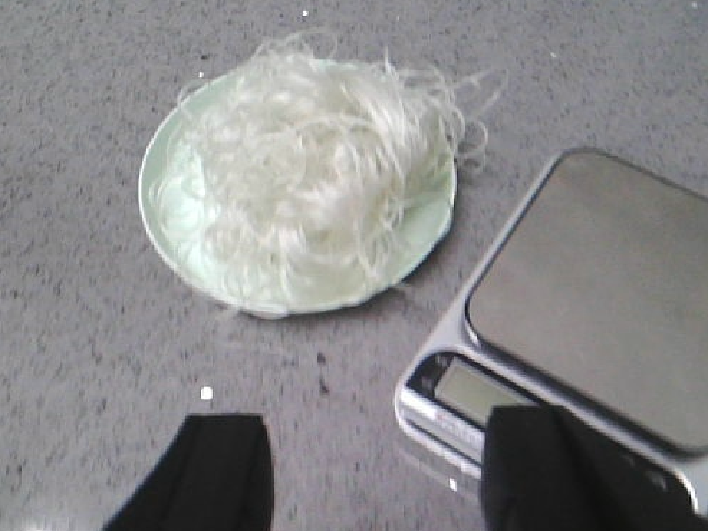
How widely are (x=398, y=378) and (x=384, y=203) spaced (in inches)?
3.65

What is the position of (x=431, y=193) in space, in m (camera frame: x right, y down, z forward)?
(0.044, -0.041, 0.401)

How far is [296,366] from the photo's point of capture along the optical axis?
1.238ft

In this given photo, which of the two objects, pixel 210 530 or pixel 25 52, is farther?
pixel 25 52

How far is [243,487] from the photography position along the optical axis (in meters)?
0.092

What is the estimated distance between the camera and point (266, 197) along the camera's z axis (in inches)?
14.52

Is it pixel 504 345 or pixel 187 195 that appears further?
pixel 187 195

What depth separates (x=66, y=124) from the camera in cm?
46.1

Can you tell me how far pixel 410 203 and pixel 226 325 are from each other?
0.397ft

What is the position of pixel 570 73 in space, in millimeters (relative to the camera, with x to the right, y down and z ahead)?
(148, -131, 485)

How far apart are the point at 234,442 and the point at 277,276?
268mm

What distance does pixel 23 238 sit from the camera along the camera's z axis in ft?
1.371

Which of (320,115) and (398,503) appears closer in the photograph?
(398,503)

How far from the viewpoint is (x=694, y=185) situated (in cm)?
43.7

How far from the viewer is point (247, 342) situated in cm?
38.5

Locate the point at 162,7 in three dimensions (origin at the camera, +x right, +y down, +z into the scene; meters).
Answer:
(-0.138, -0.186, 0.516)

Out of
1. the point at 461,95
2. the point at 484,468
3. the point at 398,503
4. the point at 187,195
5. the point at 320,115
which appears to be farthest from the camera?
the point at 461,95

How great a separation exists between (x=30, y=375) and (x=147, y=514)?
324 mm

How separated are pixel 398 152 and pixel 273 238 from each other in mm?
79

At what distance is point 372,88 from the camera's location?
1.226 feet

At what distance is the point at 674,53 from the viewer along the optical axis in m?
0.496

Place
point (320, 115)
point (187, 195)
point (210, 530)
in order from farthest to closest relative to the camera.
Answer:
point (187, 195), point (320, 115), point (210, 530)

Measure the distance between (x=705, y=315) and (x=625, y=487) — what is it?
11.91 inches
